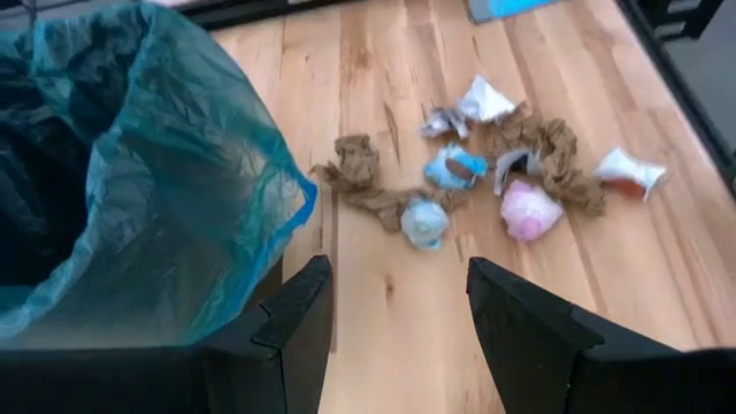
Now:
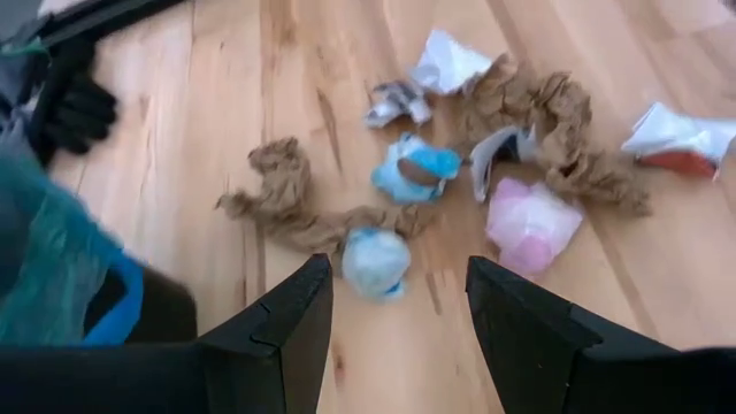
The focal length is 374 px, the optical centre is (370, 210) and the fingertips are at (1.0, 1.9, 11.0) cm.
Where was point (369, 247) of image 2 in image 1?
[424, 210]
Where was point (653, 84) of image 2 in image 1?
[618, 137]
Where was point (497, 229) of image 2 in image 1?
[507, 211]
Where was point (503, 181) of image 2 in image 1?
[514, 182]
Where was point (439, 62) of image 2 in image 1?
[479, 99]
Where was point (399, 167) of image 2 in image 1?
[446, 164]
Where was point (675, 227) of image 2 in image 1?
[618, 225]
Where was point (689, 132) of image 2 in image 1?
[634, 168]
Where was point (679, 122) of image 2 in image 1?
[629, 161]
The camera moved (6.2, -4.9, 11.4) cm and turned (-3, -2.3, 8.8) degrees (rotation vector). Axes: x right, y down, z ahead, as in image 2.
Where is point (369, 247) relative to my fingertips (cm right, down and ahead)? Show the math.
In image 1: (424, 210)
Lens distortion: small
Without the rotation = (424, 210) rotated by (3, 2.3, -8.8) degrees = (437, 181)
Disparity in x = 437 - 369 = 68 px
Pixels from centre = 437 - 370 = 67 px
Depth = (focal length · move right - pixels from centre · move ahead) / disparity = (374 · 6.2 - 67 · 11.4) / 68 = (2318.8 - 763.8) / 68 = 1555 / 68 = 22.9 cm
Right of the camera = (x - centre x) · depth / focal length = (369 - 370) · 22.9 / 374 = -0.1 cm
Down from the camera = (y - centre y) · depth / focal length = (247 - 210) · 22.9 / 374 = 2.3 cm
From the fingertips = (right, down, depth) - fingertips = (-0.1, 2.3, 22.9) - (1.0, 1.9, 11.0) = (-1.1, 0.4, 11.9) cm
Is that point where the fingertips would close? no
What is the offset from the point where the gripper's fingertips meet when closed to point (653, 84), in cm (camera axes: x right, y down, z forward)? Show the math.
In image 1: (618, 137)
Lens distortion: small
Without the rotation = (618, 137) rotated by (3, 2.3, -8.8) degrees = (628, 74)
Disparity in x = 628 - 653 = -25 px
Pixels from centre = 628 - 370 = 258 px
Depth = (focal length · move right - pixels from centre · move ahead) / disparity = (374 · 6.2 - 258 · 11.4) / (-25) = (2318.8 - 2941.2) / (-25) = -622.4 / (-25) = 24.9 cm
Right of the camera ≈ 19.1 cm
Down from the camera ≈ -8.5 cm
From the fingertips = (right, down, depth) - fingertips = (19.1, -8.5, 24.9) - (1.0, 1.9, 11.0) = (18.1, -10.4, 13.9) cm
Is that point where the fingertips would close? no
